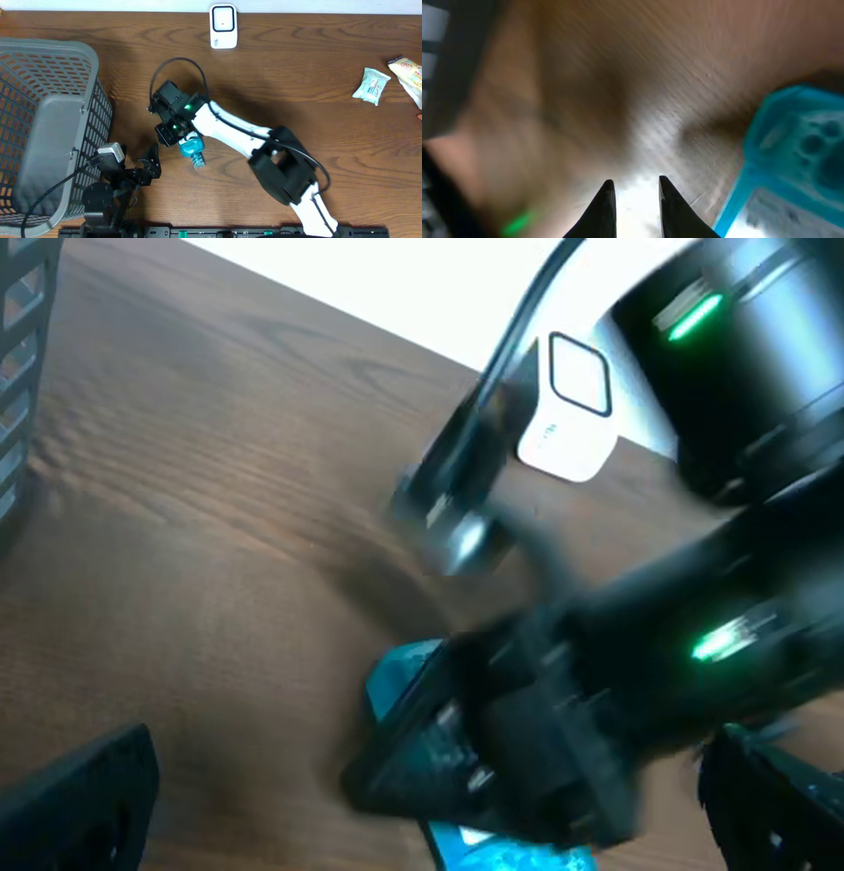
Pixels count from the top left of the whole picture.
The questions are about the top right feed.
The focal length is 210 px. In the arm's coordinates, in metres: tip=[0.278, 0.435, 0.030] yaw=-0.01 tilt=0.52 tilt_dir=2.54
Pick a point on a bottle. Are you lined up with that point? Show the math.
Bottle: at (791, 152)
Spot straight below the gripper: (657, 168)
Error right in the image ~ 0.063 m
Error up in the image ~ 0.020 m
Image right, in the arm's axes = (cos(yaw), sin(yaw)) = (cos(-0.01), sin(-0.01)) = (1.000, -0.010)
Image up, in the arm's axes = (-sin(yaw), cos(yaw)) = (0.010, 1.000)
Move = error right * image right + error up * image up = 0.063 * (1.000, -0.010) + 0.020 * (0.010, 1.000) = (0.063, 0.019) m
New position = tip + move = (0.278, 0.435) + (0.063, 0.019) = (0.341, 0.454) m
Length of the move = sqrt(0.063**2 + 0.019**2) = 0.066 m
Lined up (within 0.02 m)? 0.066 >= 0.02, so no
